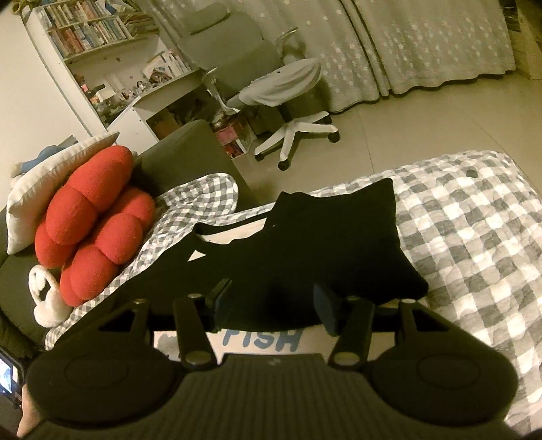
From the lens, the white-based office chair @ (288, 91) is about 1.035m away.
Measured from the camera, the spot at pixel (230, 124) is 1.603m away.
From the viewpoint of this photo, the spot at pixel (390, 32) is 1.046m away.
